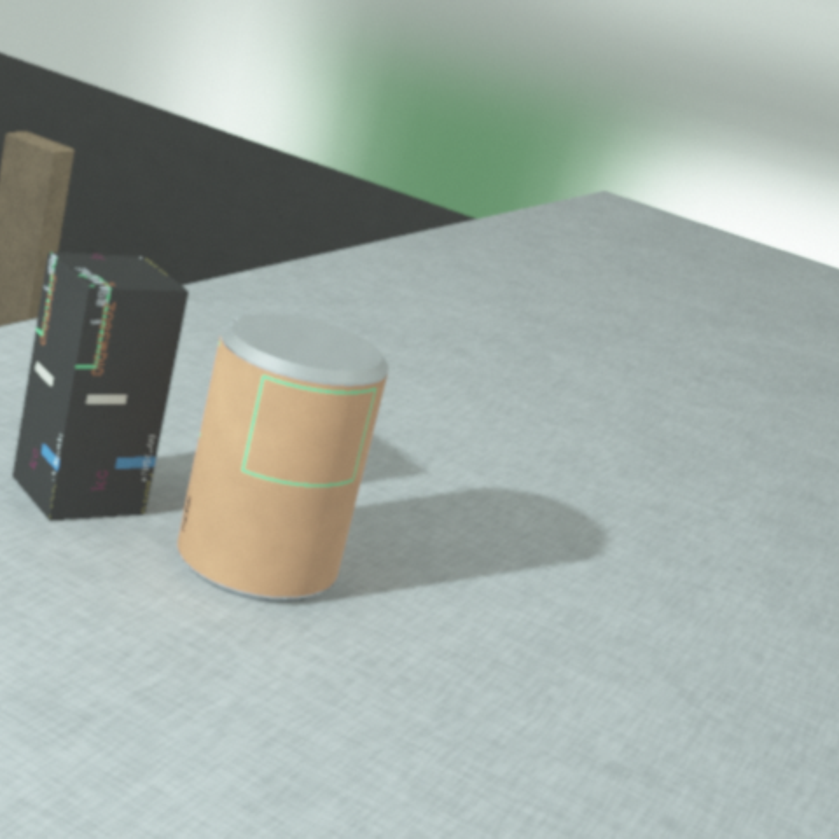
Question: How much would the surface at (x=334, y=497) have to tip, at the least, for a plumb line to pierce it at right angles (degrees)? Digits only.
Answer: 90

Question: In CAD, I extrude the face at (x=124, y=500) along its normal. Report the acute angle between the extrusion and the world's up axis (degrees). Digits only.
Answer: 90

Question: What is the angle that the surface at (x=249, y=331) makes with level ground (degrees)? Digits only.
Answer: 0

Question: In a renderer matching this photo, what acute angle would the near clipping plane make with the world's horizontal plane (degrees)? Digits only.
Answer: 70

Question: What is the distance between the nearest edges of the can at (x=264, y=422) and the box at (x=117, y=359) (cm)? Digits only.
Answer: 2.4

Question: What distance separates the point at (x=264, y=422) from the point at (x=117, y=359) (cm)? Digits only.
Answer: 8.3

